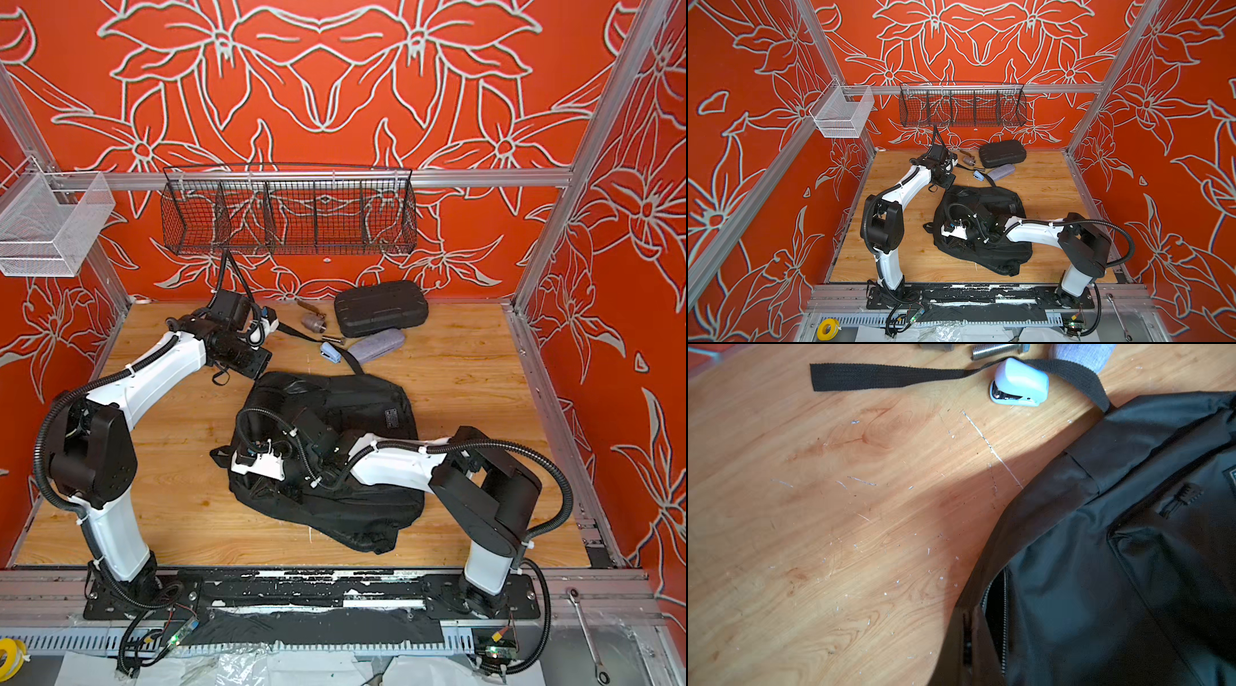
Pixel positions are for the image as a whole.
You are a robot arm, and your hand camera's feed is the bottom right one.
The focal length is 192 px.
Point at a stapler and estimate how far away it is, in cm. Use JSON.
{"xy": [1019, 384], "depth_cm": 19.5}
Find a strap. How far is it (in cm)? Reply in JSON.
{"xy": [881, 375], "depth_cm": 21.9}
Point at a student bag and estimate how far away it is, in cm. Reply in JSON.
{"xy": [1103, 567], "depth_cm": 21.6}
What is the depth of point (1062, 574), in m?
0.21
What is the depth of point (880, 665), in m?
0.21
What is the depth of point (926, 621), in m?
0.21
